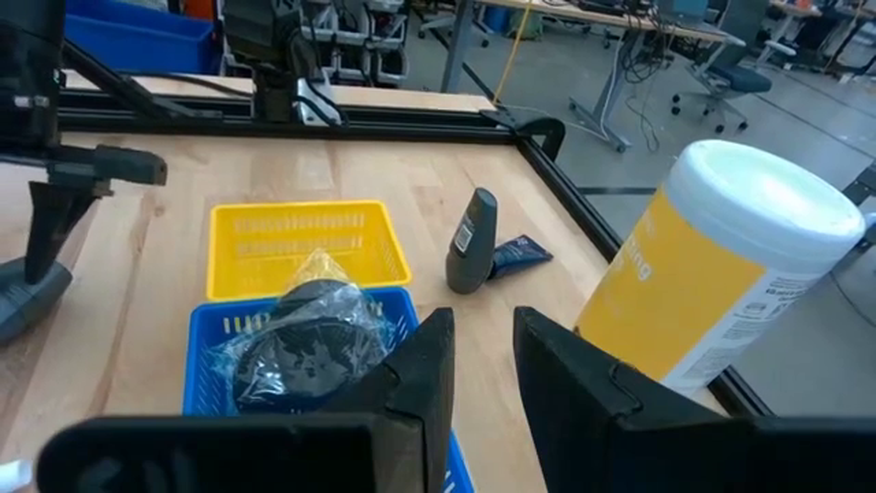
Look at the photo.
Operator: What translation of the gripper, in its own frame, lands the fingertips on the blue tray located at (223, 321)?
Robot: 0.160 m left, 0.098 m down and 0.173 m forward
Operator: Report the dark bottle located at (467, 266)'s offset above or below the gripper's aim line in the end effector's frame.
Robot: 0.103 m down
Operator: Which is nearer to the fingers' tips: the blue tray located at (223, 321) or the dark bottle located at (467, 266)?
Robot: blue tray
